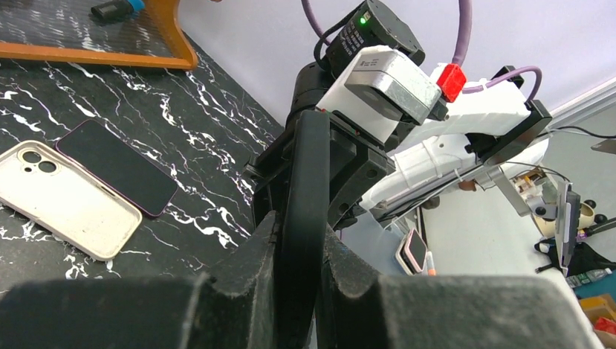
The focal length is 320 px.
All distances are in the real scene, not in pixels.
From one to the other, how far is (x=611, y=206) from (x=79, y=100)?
10.410 feet

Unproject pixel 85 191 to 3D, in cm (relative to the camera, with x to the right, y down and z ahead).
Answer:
(-26.2, 2.0, 37.0)

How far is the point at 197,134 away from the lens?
22.10 inches

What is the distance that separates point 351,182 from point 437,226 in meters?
3.55

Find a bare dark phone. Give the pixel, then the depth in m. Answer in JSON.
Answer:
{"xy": [119, 175], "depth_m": 0.410}

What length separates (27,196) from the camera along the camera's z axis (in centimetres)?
32.6

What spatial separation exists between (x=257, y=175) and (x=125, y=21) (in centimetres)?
48.9

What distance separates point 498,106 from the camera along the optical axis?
0.39 m

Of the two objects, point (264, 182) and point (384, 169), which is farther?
point (264, 182)

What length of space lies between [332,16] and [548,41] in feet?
1.39

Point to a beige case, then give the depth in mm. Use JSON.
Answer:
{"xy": [63, 201], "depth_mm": 348}

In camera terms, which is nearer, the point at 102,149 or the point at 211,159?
the point at 102,149

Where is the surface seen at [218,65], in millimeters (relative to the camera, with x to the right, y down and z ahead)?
(-202, -244, 719)

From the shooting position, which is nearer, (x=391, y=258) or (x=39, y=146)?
(x=39, y=146)

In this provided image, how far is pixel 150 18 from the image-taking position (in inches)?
24.06

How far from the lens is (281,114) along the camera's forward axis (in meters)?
0.81

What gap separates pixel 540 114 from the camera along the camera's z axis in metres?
0.41

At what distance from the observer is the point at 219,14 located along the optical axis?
2.297ft

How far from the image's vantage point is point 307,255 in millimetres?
86
